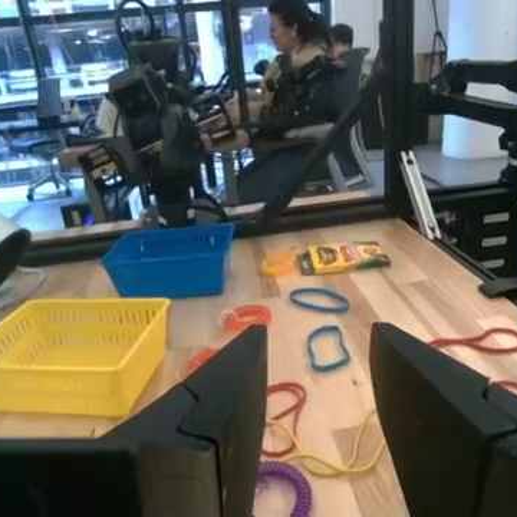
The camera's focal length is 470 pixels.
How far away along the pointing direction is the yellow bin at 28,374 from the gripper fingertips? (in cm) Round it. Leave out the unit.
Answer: 21
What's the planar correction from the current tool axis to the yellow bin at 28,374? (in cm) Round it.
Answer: 21 to the left; 15 down
